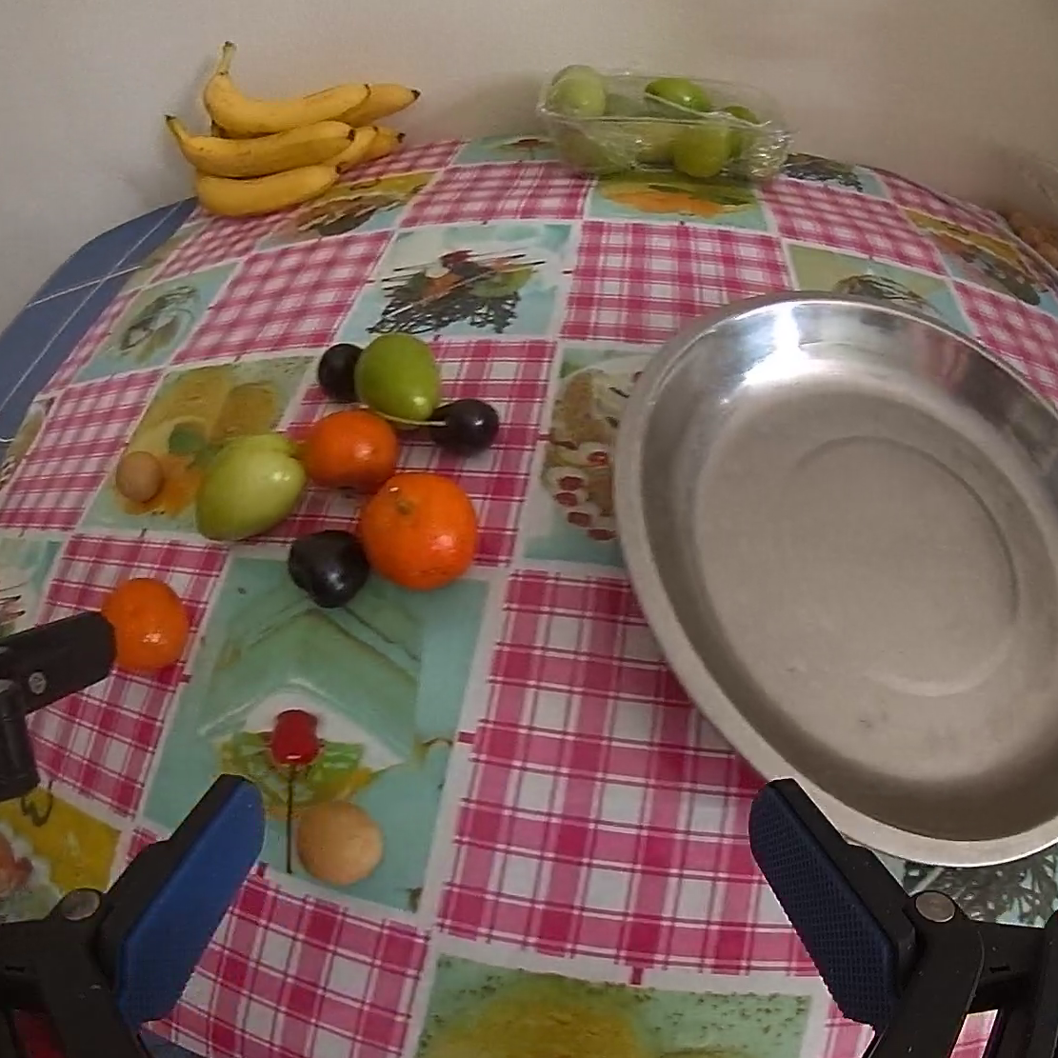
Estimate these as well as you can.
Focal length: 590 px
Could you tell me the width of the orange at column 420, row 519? 39 millimetres
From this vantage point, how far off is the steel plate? 183 millimetres
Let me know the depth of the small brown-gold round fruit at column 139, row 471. 240 millimetres
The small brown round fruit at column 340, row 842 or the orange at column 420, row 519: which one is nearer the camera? the small brown round fruit
